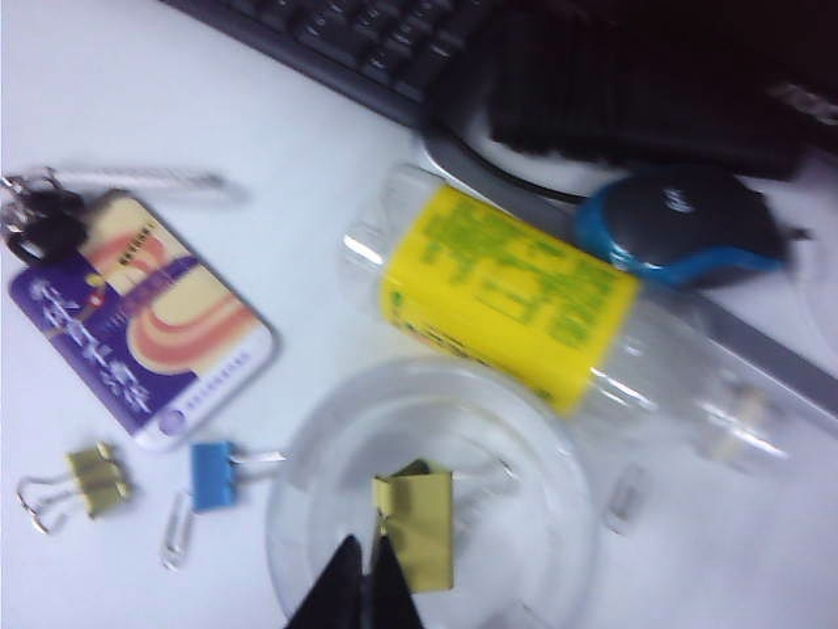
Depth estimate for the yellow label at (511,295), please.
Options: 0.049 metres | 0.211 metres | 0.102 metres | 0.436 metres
0.211 metres
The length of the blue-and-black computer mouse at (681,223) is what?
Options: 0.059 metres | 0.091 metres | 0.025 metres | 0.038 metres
0.091 metres
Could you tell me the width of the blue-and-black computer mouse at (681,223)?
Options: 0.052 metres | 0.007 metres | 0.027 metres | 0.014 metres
0.052 metres
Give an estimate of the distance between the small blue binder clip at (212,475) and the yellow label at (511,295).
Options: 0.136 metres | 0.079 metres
0.136 metres
